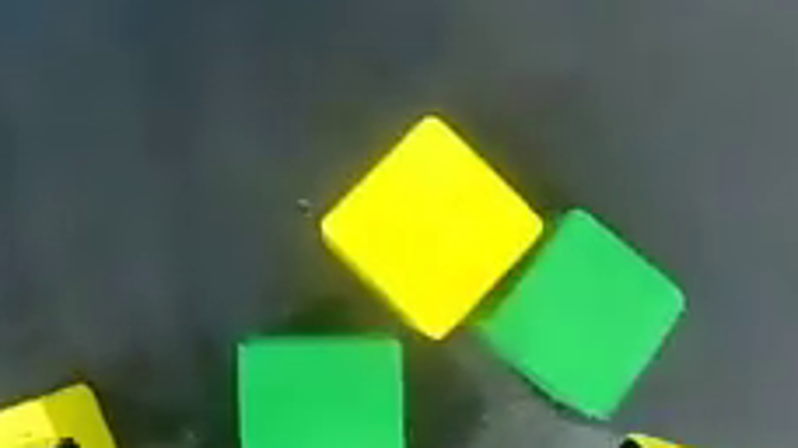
- Can you estimate how wide the yellow cube near (x=435, y=229) actually is, in centimeters? Answer in JSON.
- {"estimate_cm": 3.0}
- Judging from the image, how far is the small green cube near (x=582, y=320) from the yellow cube near (x=435, y=229), in centimeters? Answer in JSON.
- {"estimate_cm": 3.2}
